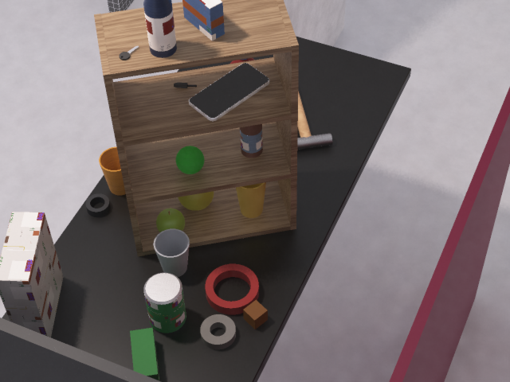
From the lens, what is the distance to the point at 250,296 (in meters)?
2.02

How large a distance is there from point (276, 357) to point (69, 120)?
120.6 centimetres

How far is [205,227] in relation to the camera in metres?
2.14

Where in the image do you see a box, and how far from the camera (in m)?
(205, 16), 1.731 m

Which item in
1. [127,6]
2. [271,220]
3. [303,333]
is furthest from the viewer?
[127,6]

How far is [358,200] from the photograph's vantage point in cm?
330.2

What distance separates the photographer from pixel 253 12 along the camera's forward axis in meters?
1.81

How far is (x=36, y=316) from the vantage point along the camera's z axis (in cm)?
190.9

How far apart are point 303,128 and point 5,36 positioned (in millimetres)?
1937

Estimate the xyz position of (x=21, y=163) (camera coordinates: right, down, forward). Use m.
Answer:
(-0.794, -0.094, 3.439)

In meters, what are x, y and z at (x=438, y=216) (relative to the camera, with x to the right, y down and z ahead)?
(0.592, 0.081, 3.252)

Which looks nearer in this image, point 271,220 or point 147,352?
point 147,352

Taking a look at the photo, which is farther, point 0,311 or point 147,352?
point 0,311

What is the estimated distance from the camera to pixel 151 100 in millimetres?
1911

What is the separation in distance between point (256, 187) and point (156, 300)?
0.33 meters

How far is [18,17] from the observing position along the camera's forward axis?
3930 mm

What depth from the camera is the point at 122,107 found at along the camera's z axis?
1902mm

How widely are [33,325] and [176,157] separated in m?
0.43
